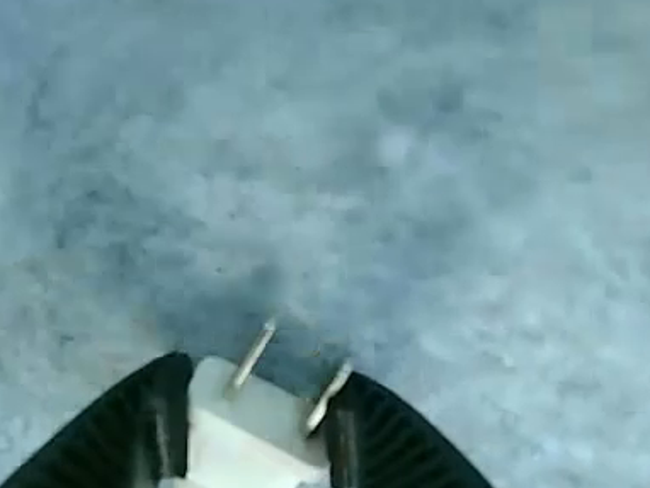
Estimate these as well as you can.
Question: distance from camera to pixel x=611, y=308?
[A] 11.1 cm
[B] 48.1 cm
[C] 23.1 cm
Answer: [A] 11.1 cm

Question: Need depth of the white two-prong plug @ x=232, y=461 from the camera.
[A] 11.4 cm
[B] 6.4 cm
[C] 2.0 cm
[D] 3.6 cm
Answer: [A] 11.4 cm

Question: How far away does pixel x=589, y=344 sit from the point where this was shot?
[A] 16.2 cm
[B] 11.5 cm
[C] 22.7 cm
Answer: [B] 11.5 cm

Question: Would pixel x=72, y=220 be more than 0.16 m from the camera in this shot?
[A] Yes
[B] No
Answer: [B] No

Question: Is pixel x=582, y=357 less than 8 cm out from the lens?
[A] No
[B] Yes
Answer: [A] No

